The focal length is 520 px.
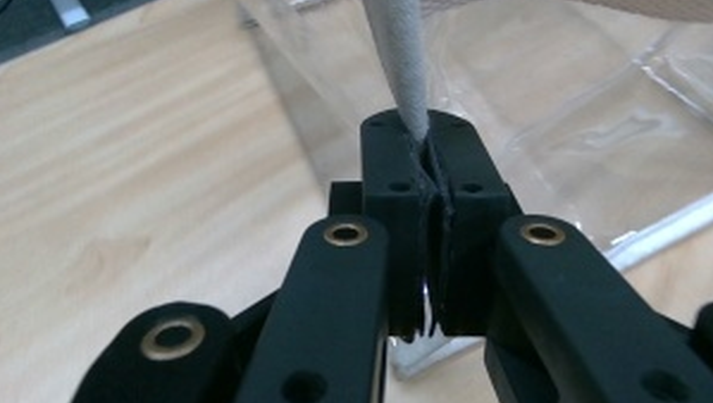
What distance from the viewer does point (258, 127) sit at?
0.280 metres

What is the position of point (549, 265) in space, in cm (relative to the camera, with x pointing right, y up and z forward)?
(2.6, -0.9, 7.0)

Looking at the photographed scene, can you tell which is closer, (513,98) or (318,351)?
(318,351)

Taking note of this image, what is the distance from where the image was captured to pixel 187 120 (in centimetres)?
28.8

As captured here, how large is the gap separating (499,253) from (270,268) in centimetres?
16.3

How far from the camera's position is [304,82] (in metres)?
0.300

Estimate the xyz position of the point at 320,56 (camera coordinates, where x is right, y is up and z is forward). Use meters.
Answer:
(-0.021, 0.089, 0.315)

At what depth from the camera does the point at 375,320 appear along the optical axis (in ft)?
0.205

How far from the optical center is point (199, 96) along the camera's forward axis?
299 mm

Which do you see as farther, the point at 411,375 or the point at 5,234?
the point at 5,234

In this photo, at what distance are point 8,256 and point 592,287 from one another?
0.259 meters

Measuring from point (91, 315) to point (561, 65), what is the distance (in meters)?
0.271

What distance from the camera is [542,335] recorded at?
0.212ft

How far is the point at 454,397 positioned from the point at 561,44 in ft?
0.720

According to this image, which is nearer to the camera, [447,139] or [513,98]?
[447,139]

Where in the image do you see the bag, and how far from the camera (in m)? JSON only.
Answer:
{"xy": [642, 115], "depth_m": 0.263}

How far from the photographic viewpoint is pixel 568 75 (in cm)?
28.6

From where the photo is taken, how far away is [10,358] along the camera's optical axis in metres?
0.214
